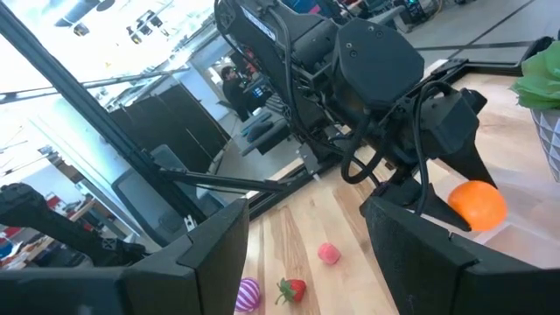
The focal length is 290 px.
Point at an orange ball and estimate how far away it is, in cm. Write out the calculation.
Position in the image: (477, 201)
Edges: (464, 218), (495, 189)
Size in the image = √((495 - 464)² + (218 - 189)²) = 42 px
Physical size ≈ 4.4 cm
Distance = focal length · physical size / size in the image = 290 · 4.4 / 42 = 30.4 cm
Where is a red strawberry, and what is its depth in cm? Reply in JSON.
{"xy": [292, 287], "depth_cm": 41.2}
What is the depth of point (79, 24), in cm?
334.0
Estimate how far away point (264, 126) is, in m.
1.104
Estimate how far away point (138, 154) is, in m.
0.642
